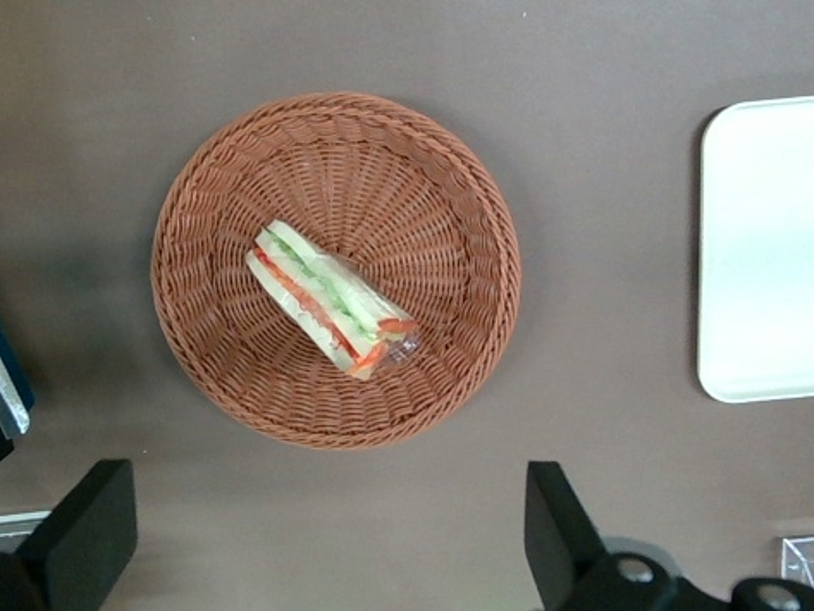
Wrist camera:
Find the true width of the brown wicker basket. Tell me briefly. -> The brown wicker basket measures 290 millimeters across.
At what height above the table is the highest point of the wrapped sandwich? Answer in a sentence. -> Measured up from the table, the highest point of the wrapped sandwich is at 126 millimeters.
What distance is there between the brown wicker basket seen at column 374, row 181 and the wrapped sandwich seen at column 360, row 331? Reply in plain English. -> Straight-line distance, the brown wicker basket seen at column 374, row 181 to the wrapped sandwich seen at column 360, row 331: 140 millimeters.
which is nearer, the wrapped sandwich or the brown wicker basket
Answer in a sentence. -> Between the wrapped sandwich and the brown wicker basket, the one closer to the camera is the wrapped sandwich.
